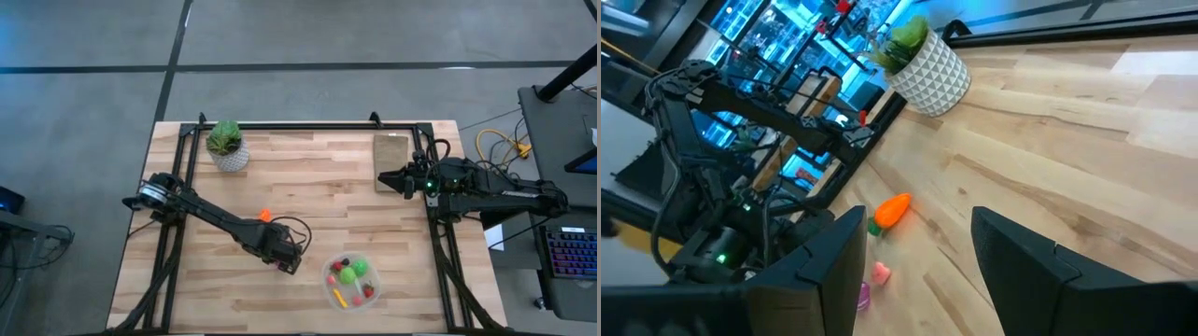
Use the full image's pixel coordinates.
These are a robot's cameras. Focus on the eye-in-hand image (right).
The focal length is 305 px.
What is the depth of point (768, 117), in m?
0.619
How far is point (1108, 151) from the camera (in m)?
0.319
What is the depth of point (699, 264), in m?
0.316
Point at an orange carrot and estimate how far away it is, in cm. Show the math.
Location: (892, 210)
Edge pixels: (877, 223), (910, 195)
Span in the image = √((910 - 877)² + (223 - 195)²) = 43 px
Actual span ≈ 7.4 cm
Distance from the camera = focal length · actual span / span in the image = 305 · 7.4 / 43 = 52.5 cm
